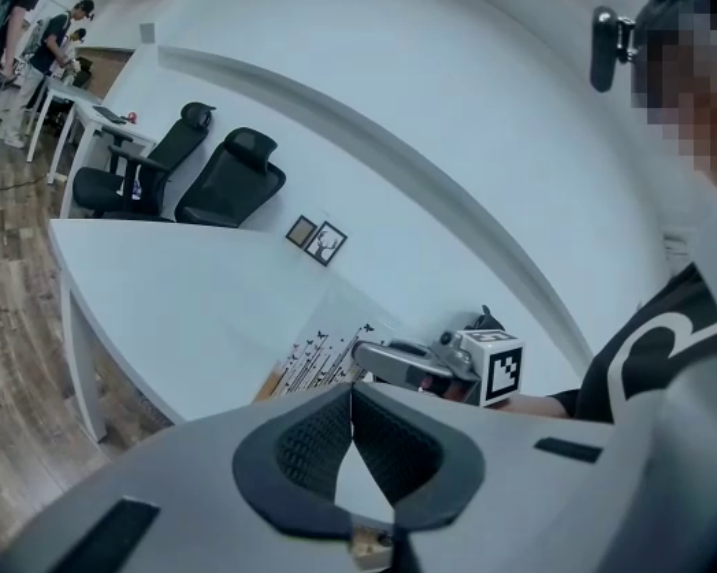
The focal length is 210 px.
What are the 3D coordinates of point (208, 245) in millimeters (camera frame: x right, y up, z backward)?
(-354, 99, -419)

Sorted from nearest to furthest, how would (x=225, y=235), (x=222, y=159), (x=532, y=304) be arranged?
1. (x=225, y=235)
2. (x=222, y=159)
3. (x=532, y=304)

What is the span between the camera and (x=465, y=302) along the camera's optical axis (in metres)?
1.094

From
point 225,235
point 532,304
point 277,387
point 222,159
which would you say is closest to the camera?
point 277,387

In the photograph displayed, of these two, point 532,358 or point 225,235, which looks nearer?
point 225,235

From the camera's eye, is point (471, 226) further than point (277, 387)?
Yes

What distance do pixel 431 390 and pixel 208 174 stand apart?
53.37 inches

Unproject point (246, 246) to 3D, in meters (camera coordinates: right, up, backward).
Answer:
(-0.339, 0.122, -0.576)

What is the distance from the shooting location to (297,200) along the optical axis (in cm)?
103.5

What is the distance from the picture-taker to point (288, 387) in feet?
0.699

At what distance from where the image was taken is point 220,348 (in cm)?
23.3

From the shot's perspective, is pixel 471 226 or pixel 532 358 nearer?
pixel 471 226

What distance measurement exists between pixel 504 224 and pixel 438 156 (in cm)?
45.0

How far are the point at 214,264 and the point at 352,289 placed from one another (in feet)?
2.365

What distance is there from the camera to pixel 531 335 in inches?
43.84

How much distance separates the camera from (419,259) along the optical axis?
1.065 metres

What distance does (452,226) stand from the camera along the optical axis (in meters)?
1.026

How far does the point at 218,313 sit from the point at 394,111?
1.083m

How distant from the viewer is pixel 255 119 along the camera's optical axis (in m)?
0.943

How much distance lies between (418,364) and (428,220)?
984 millimetres

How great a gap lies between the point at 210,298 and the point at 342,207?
875mm

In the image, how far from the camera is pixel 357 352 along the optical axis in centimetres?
20.8

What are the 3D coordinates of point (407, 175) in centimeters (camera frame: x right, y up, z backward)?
(25.5, 57.7, -99.0)
